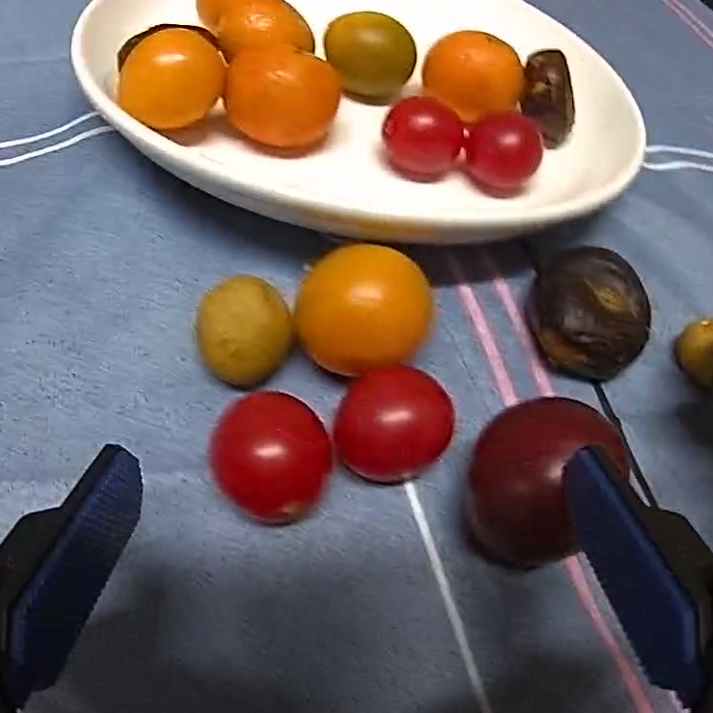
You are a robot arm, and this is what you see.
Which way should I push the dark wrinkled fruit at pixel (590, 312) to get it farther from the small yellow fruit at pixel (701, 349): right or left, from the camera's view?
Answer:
left
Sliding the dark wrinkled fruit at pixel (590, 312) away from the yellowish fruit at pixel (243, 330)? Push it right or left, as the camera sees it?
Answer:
right
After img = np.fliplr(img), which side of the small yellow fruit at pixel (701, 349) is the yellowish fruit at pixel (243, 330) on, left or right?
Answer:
right
